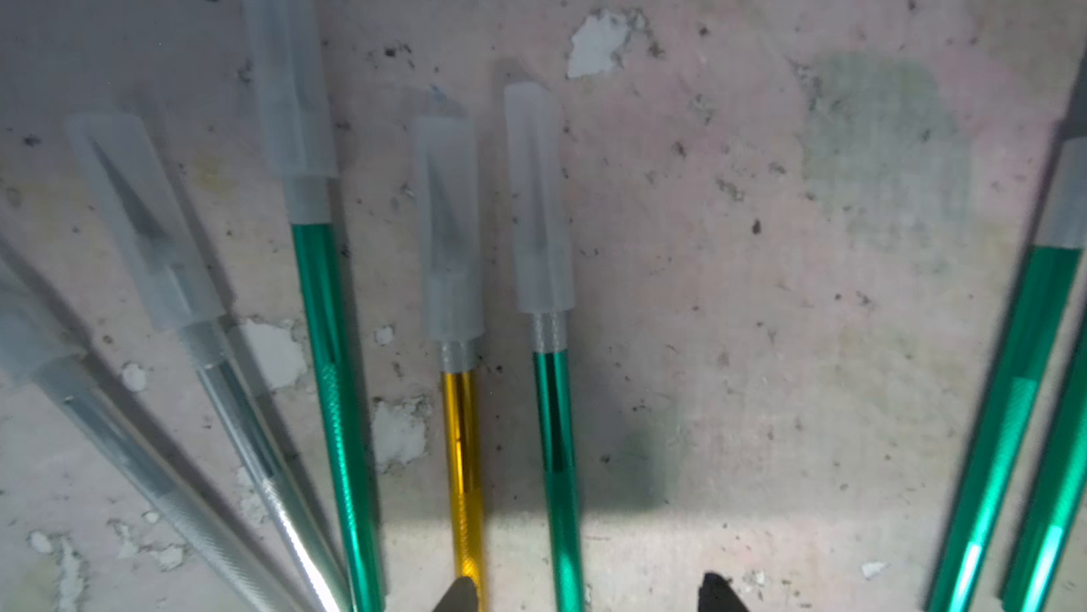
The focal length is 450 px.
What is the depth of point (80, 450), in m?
0.109
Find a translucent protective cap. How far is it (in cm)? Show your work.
Pixel: (142, 213)
Endpoints: (111, 231), (177, 202)
Size in the image = √((177 - 111)² + (231 - 202)²) = 72 px
Actual size ≈ 1.5 cm
Distance from the camera = focal length · actual size / size in the image = 450 · 1.5 / 72 = 9.4 cm
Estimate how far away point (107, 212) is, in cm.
9.4
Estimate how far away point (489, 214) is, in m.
0.096
